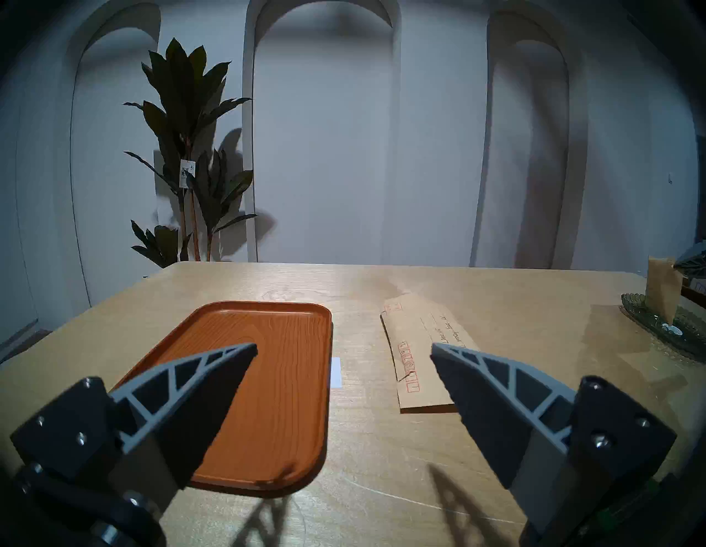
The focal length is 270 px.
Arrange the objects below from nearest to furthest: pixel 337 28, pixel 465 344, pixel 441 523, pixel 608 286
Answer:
pixel 441 523
pixel 465 344
pixel 608 286
pixel 337 28

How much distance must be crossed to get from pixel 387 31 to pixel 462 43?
42.8 centimetres

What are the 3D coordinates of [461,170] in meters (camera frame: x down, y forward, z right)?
(-0.555, 1.417, 0.622)

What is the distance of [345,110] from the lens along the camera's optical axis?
4.726ft

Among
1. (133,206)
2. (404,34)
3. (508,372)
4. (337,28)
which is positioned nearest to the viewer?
(508,372)

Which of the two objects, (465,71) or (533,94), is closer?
(465,71)

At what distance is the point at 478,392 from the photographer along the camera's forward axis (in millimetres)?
79

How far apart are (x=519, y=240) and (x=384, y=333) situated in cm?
185.8

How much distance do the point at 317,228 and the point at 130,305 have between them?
1312 mm

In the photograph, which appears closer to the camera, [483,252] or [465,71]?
[465,71]

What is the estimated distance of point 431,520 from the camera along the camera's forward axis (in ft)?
0.389

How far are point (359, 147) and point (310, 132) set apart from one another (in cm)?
28.8

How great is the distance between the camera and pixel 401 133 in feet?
4.411

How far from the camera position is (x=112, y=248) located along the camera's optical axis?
1524mm

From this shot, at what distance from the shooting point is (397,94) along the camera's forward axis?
4.390ft

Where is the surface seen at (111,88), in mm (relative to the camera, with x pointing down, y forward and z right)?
(-1115, 1239, -1441)

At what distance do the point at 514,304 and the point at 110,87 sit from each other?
2.233m

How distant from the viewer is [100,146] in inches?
52.60

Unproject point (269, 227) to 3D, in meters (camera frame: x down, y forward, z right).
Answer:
(-0.269, 1.595, -0.471)

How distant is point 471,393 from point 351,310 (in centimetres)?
28.7

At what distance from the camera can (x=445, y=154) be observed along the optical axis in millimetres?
1388

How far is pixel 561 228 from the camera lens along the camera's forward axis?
1700 mm

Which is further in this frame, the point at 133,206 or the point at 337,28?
the point at 133,206
